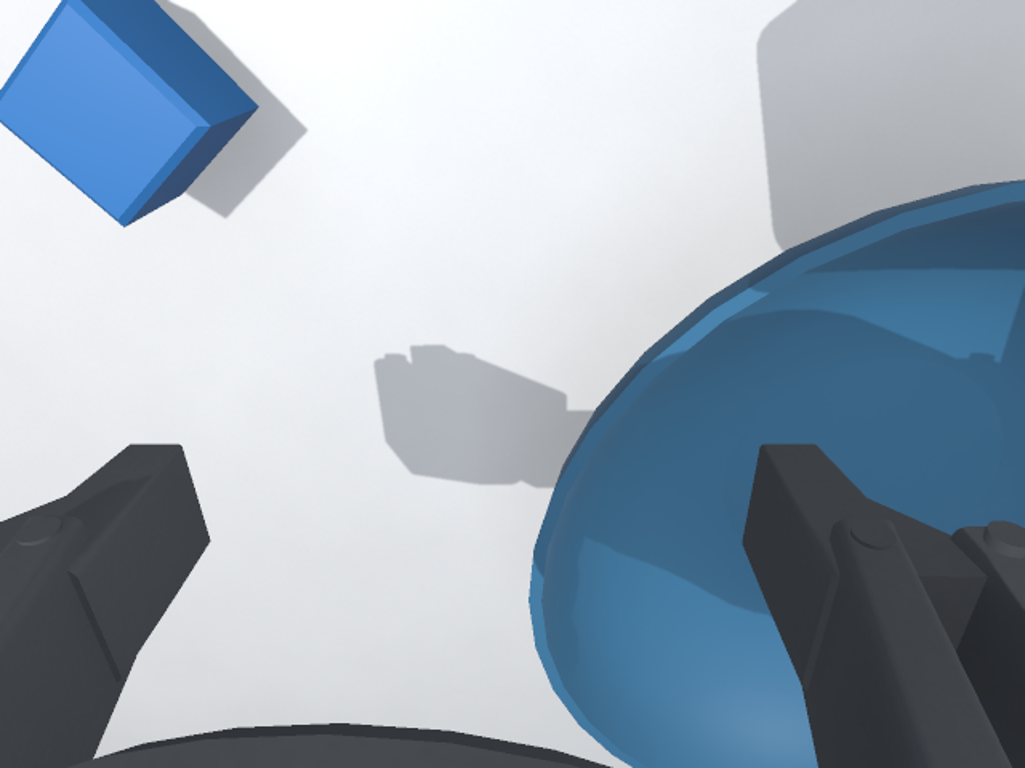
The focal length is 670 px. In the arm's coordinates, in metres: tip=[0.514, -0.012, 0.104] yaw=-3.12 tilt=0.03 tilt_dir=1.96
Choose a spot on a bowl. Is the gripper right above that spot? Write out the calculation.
Bowl: at (681, 461)
Where the gripper would land: (491, 299)
Gap right in the picture ≈ 0.052 m
Gap up in the picture ≈ -0.047 m
Picture right, in the arm's axes = (cos(yaw), sin(yaw)) = (cos(-3.12), sin(-3.12)) = (-1.000, -0.022)
Picture up, in the arm's axes = (-sin(yaw), cos(yaw)) = (0.022, -1.000)
Move = gap right · picture right + gap up · picture up = 0.052 · (-1.000, -0.022) + (-0.047) · (0.022, -1.000) = (-0.053, 0.046) m
Target = tip + move = (0.514, -0.012) + (-0.053, 0.046) = (0.461, 0.034) m
Distance to move = √((-0.053)² + 0.046²) = 0.070 m
Lined up (within 0.02 m)? 0.070 ≥ 0.02, so no
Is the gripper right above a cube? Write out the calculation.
Cube: at (122, 104)
Where the gripper would land: (491, 299)
Gap right in the picture ≈ -0.065 m
Gap up in the picture ≈ 0.050 m
Picture right, in the arm's axes = (cos(yaw), sin(yaw)) = (cos(-3.12), sin(-3.12)) = (-1.000, -0.022)
Picture up, in the arm's axes = (-sin(yaw), cos(yaw)) = (0.022, -1.000)
Move = gap right · picture right + gap up · picture up = -0.065 · (-1.000, -0.022) + 0.050 · (0.022, -1.000) = (0.066, -0.049) m
Target = tip + move = (0.514, -0.012) + (0.066, -0.049) = (0.580, -0.061) m
Distance to move = √(0.066² + (-0.049)²) = 0.082 m
Lined up (within 0.02 m)? 0.082 ≥ 0.02, so no
